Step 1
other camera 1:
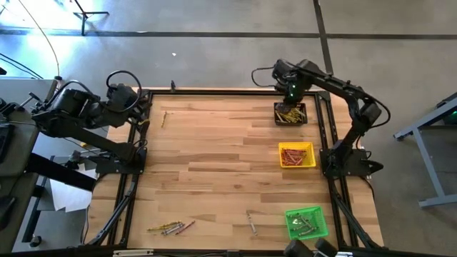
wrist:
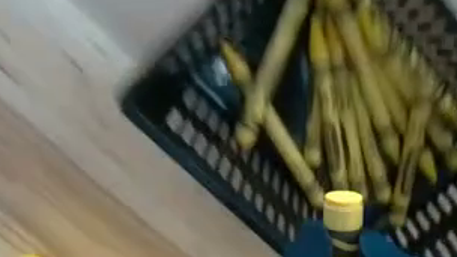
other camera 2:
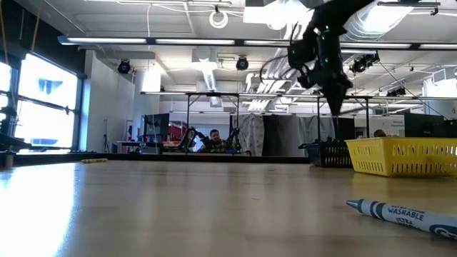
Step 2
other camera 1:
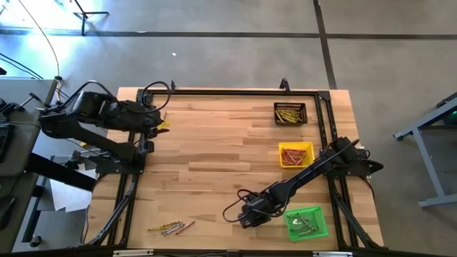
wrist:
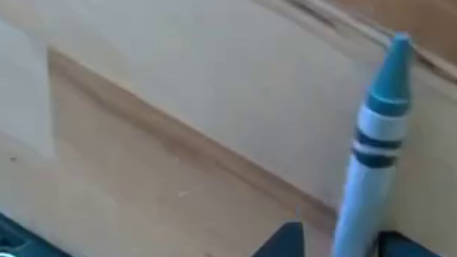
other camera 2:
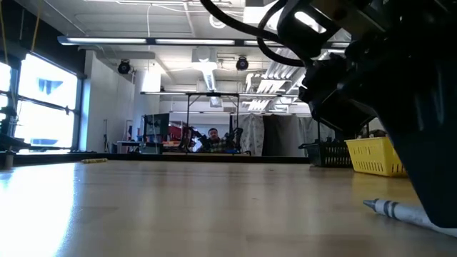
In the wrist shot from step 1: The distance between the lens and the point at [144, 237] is 26.2 cm.
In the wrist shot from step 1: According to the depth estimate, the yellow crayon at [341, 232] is 9.6 cm from the camera.
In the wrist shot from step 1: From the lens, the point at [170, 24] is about 22.8 cm away.
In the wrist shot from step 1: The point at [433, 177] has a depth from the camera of 23.0 cm.
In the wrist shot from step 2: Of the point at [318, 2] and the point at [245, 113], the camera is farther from the point at [245, 113].
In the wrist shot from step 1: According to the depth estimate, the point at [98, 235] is 26.4 cm from the camera.
